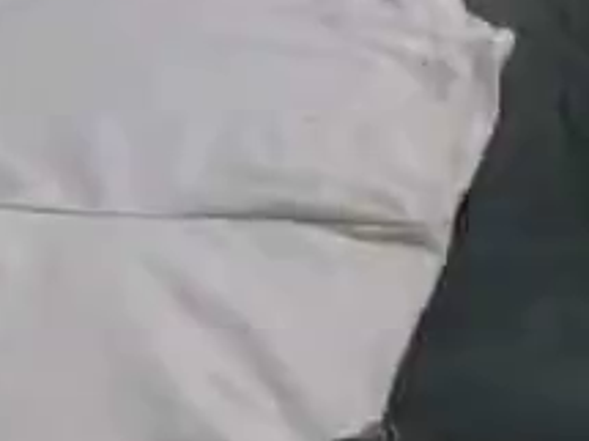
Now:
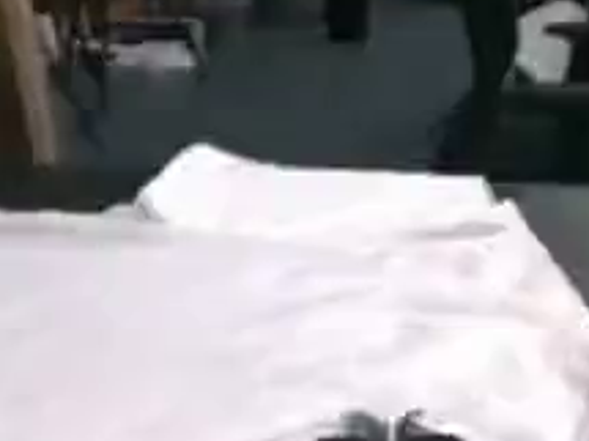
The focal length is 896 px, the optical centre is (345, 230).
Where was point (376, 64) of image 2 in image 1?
out of view
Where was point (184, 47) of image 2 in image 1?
out of view
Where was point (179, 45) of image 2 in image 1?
out of view
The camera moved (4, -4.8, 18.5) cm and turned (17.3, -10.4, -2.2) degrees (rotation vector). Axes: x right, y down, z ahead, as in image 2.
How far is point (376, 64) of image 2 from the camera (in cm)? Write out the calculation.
Same point in image 1: out of view, so can't triangulate
Depth ≈ 464.0 cm
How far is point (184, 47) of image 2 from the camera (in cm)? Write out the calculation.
Same point in image 1: out of view, so can't triangulate
Depth ≈ 477.0 cm
